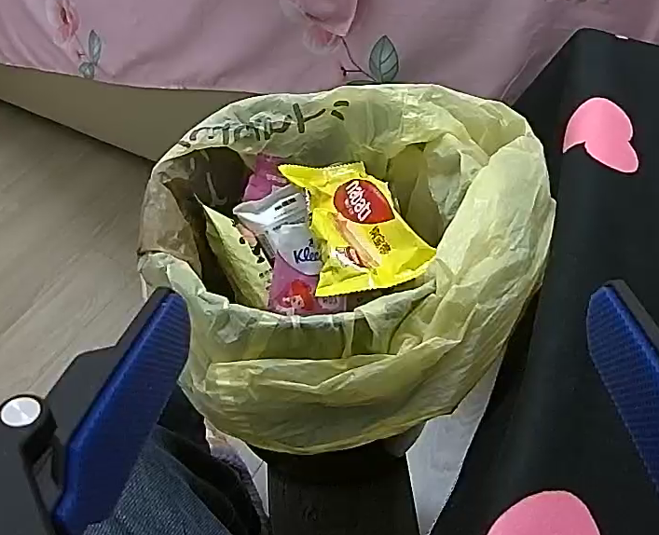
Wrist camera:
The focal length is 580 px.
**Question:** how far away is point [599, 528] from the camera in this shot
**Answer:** That's 18.4 cm.

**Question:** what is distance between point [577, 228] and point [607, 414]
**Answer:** It comes to 11.2 cm.

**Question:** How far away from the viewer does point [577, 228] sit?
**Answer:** About 28.7 cm from the camera.

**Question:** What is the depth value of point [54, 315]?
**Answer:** Looks like 92.6 cm.

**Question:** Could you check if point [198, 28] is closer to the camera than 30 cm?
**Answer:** no

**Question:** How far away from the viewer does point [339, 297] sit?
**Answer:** Roughly 33.0 cm.

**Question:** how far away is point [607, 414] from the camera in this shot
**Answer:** I'd estimate 21.6 cm.

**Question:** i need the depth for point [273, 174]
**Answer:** Roughly 41.1 cm from the viewpoint.

